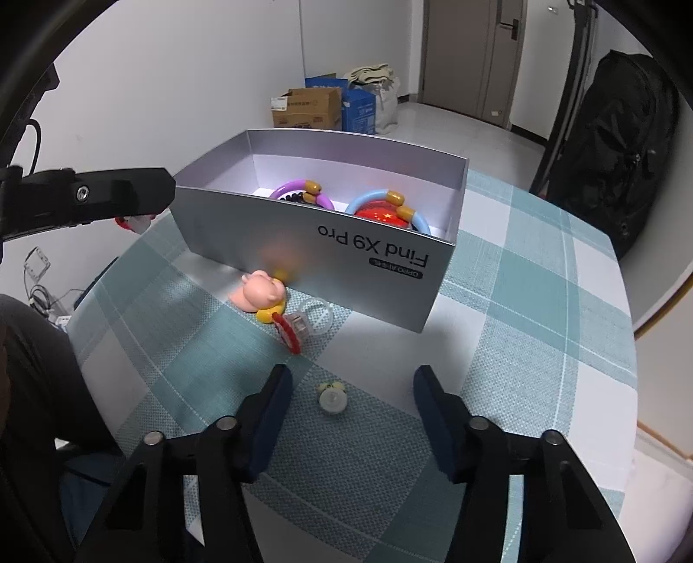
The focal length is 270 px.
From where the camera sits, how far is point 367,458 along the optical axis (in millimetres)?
103

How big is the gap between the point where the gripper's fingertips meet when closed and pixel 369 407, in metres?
0.02

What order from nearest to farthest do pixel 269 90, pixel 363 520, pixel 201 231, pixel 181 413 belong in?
pixel 363 520, pixel 181 413, pixel 201 231, pixel 269 90

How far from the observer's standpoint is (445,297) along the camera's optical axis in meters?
0.15

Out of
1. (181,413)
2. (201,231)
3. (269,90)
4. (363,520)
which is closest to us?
(363,520)

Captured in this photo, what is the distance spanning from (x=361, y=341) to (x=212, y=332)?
0.09 metres

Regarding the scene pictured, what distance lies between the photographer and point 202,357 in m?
0.13

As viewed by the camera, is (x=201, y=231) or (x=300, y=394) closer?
(x=300, y=394)

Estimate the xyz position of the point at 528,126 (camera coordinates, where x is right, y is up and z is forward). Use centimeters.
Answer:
(146.3, 145.8, 152.3)

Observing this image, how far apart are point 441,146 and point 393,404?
1.56 m

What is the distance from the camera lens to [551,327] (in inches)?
5.46

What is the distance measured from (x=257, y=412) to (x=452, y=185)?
171 millimetres

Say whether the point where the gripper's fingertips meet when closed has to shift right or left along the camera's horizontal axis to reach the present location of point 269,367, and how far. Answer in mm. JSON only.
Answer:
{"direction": "left", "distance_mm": 44}

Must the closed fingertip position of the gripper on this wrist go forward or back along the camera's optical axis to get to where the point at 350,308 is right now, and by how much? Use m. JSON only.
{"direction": "forward", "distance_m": 0.019}

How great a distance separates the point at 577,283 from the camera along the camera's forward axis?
160 millimetres

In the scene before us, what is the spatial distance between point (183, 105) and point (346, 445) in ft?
3.52

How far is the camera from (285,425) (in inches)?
4.39

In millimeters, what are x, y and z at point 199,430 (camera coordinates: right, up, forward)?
(-77, -65, 106)

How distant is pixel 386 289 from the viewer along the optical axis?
12.3 cm

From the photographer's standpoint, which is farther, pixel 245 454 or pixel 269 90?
pixel 269 90

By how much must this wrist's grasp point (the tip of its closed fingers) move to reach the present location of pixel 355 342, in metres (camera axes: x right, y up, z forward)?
(0.000, 0.015, 0.009)

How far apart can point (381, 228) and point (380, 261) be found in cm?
1.8

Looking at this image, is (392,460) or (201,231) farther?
(201,231)

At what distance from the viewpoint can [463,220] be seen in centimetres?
20.2

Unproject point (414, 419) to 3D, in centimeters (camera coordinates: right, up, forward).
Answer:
(2.8, -5.5, 11.3)

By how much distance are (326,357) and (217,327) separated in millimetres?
69

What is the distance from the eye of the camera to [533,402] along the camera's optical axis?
0.367ft
